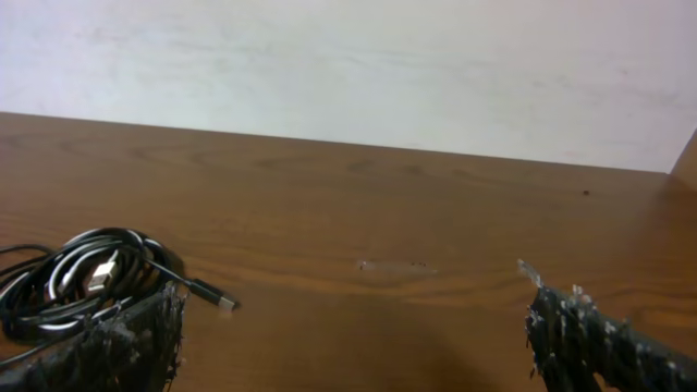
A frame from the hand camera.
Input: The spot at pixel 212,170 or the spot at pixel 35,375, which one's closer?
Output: the spot at pixel 35,375
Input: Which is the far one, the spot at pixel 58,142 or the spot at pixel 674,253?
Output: the spot at pixel 58,142
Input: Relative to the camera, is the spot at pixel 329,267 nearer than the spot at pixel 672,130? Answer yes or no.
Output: yes
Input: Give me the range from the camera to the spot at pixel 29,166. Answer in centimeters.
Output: 46.8cm
